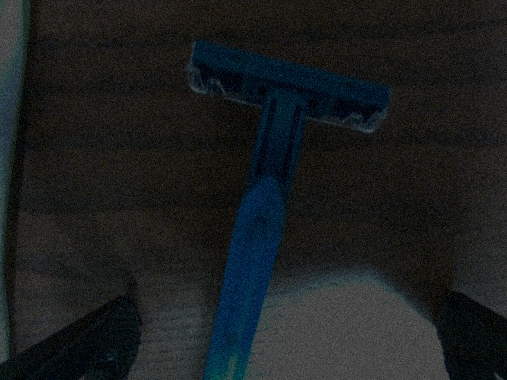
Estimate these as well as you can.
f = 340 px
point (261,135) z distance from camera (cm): 6.6
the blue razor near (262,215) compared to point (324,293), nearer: blue razor near (262,215)
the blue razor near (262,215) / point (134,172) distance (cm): 3.8
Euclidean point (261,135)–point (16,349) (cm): 9.9
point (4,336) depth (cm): 9.9
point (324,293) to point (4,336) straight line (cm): 8.9
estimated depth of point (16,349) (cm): 10.6
